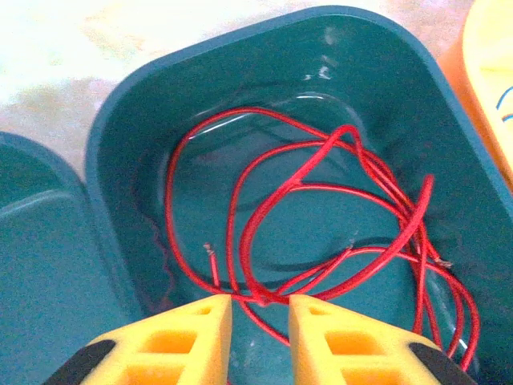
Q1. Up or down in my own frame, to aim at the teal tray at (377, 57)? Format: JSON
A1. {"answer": "up"}

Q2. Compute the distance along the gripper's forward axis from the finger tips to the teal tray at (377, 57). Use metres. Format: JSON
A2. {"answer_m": 0.105}

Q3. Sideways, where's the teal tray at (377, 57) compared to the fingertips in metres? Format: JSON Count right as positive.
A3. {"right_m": 0.059}

